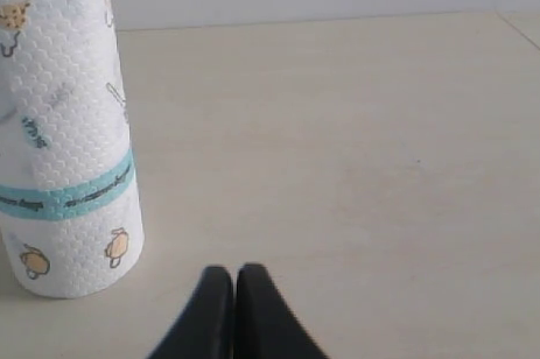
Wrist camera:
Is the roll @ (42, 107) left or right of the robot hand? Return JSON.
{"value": "left"}

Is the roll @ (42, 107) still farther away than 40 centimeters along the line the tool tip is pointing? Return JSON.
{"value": false}

